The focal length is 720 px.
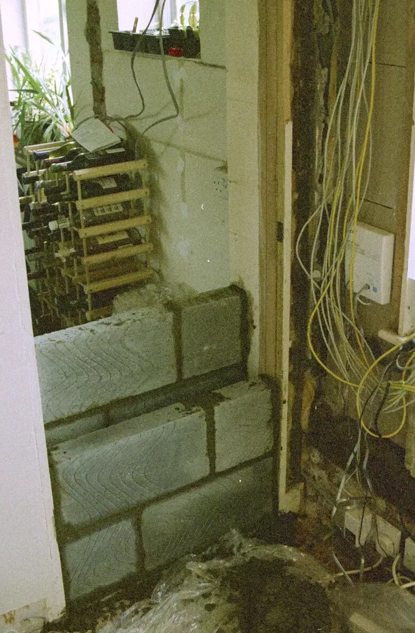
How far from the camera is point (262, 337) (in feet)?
7.69

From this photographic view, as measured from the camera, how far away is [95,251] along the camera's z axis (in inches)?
130

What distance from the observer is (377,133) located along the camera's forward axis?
2043 millimetres

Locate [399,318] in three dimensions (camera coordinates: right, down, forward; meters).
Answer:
(0.56, 0.01, 2.09)

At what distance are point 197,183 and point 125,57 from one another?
80 centimetres

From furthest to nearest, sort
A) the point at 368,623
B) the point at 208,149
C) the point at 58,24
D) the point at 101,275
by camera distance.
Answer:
the point at 58,24 → the point at 101,275 → the point at 208,149 → the point at 368,623

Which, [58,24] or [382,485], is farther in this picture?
[58,24]

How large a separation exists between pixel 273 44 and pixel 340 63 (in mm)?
219

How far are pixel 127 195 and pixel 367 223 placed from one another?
1.39 metres

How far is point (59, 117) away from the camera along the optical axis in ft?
13.8

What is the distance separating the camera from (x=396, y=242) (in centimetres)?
203

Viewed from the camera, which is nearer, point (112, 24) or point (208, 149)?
point (208, 149)

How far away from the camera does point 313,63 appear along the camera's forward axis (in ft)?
6.80

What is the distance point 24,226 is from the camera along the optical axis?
3375mm

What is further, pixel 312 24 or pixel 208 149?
pixel 208 149

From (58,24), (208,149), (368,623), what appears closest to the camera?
(368,623)

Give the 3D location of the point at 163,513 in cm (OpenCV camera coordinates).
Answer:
(-13, 59, 221)

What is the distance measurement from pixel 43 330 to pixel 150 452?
69.8 inches

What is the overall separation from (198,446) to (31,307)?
2045 millimetres

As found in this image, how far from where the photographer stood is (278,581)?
208 cm

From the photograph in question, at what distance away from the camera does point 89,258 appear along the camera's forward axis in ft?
10.5

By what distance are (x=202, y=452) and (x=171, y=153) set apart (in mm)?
1433

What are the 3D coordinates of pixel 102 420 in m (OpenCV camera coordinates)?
(-0.31, 0.31, 2.19)
